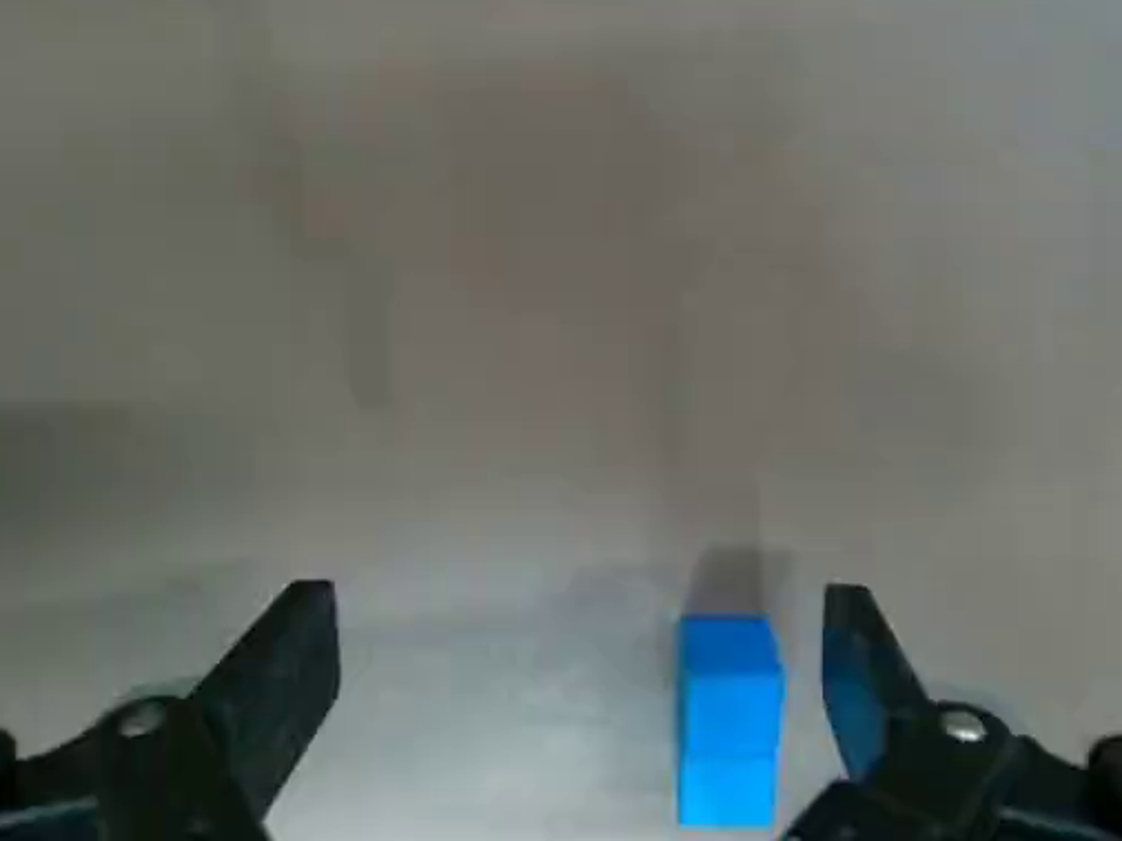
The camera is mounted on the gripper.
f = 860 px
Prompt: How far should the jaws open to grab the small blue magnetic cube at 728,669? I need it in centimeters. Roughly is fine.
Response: approximately 2 centimeters

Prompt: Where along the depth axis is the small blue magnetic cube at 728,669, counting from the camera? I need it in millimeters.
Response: approximately 168 millimeters

